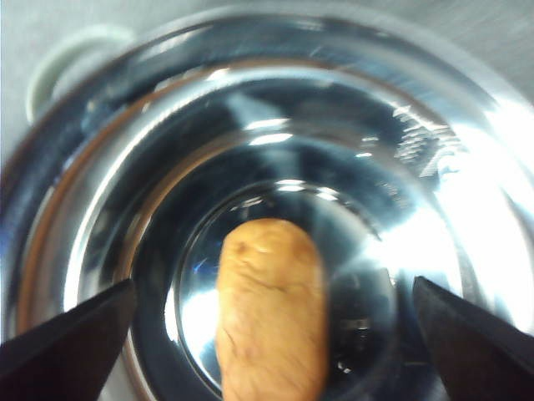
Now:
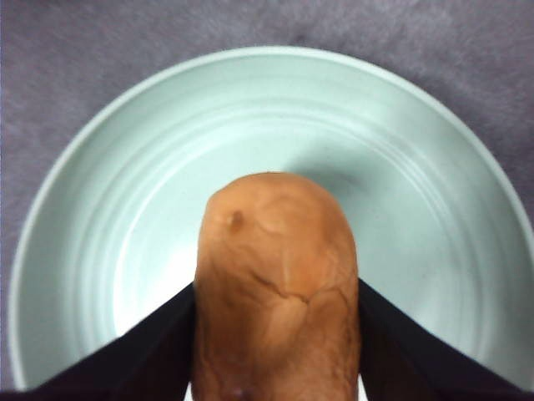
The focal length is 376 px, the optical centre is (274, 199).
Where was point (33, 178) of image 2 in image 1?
out of view
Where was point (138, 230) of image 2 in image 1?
out of view
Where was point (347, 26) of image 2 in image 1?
out of view
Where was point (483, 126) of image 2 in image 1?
out of view
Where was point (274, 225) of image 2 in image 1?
moved
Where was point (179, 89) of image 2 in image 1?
out of view
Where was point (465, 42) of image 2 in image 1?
out of view
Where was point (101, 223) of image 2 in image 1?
out of view
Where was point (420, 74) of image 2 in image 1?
out of view
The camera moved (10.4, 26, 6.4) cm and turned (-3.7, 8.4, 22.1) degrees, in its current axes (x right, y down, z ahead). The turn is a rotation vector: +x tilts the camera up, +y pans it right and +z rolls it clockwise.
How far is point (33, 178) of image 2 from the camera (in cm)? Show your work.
Same point in image 1: out of view, so can't triangulate
Estimated depth ≈ 18.0 cm
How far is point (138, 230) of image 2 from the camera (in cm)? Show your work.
Same point in image 1: out of view, so can't triangulate
Estimated depth ≈ 16.6 cm
